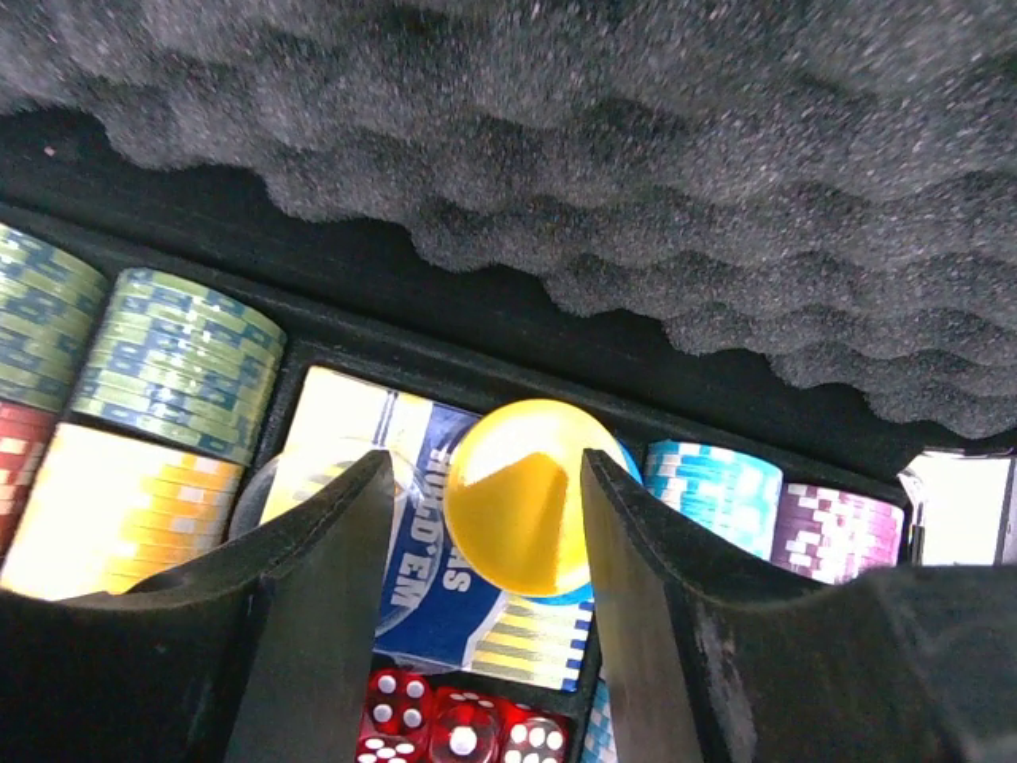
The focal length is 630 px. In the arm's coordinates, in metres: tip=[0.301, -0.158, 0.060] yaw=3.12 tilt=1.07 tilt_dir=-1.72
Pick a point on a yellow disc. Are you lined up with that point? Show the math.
Yellow disc: at (514, 499)
Going straight down, the gripper lands at: (481, 468)
Gap right in the image ≈ 0.008 m
Gap up in the image ≈ -0.008 m
Image right, in the arm's axes = (cos(yaw), sin(yaw)) = (cos(3.12), sin(3.12)) = (-1.000, 0.022)
Image up, in the arm's axes = (-sin(yaw), cos(yaw)) = (-0.022, -1.000)
Move = gap right * image right + gap up * image up = 0.008 * (-1.000, 0.022) + (-0.008) * (-0.022, -1.000) = (-0.008, 0.008) m
New position = tip + move = (0.301, -0.158) + (-0.008, 0.008) = (0.293, -0.150) m
Distance to move = sqrt((-0.008)^2 + 0.008^2) = 0.011 m
Lined up (within 0.02 m)? 0.011 < 0.02, so yes
